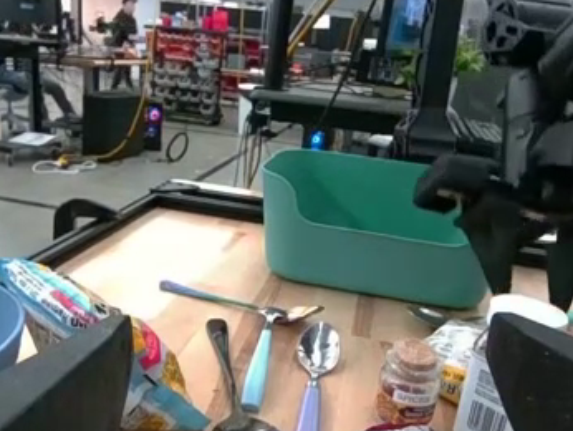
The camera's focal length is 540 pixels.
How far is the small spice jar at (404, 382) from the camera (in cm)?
35.1
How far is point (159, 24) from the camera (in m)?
4.68
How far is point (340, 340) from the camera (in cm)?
45.6
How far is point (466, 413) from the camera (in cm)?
33.9
